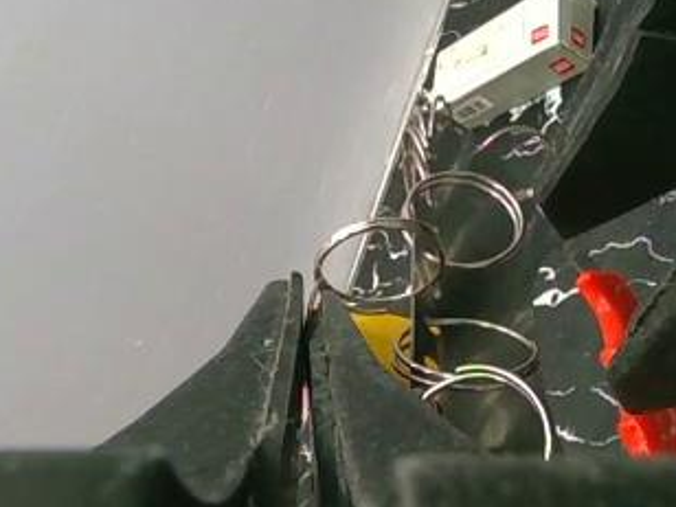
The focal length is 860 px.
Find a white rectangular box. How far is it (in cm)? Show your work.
Pixel: (538, 44)
Edges: (449, 101), (594, 10)
Apparent size = √((594 − 449)² + (101 − 10)²) = 171 px
True size ≈ 11.0 cm
Depth = focal length × true size / apparent size = 860 × 11.0 / 171 = 55.3 cm
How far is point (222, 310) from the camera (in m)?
0.63
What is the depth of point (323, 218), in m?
0.68
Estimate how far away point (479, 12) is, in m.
0.67
